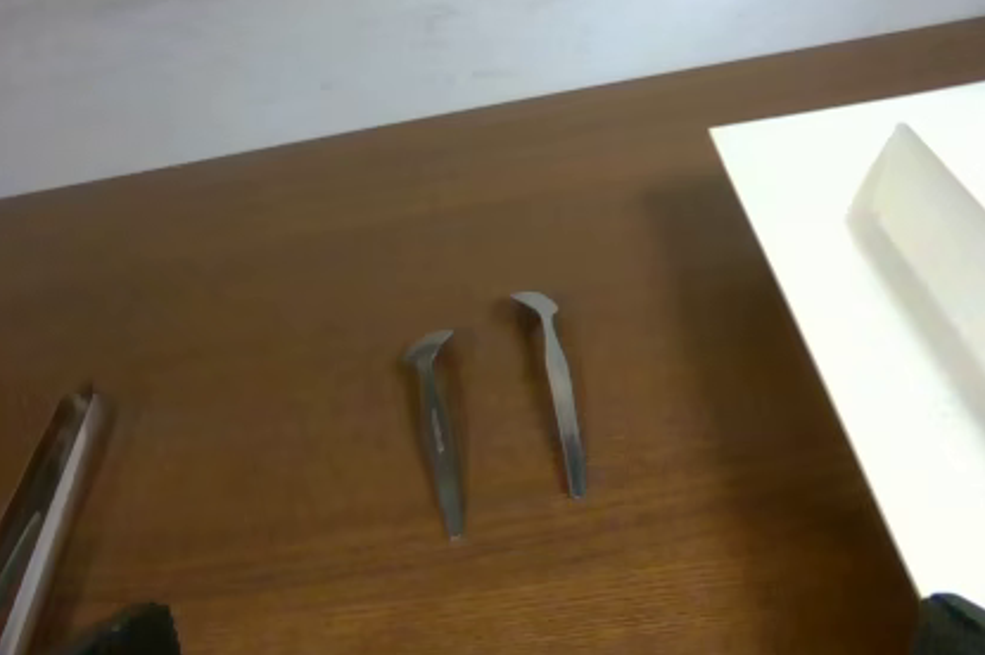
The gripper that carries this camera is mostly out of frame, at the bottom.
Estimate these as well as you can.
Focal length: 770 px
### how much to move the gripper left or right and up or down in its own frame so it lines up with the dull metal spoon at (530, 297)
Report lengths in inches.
It's 0.4 in left and 2.7 in down in the gripper's frame.

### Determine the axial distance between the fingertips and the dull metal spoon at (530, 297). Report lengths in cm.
About 29.4 cm, forward only.

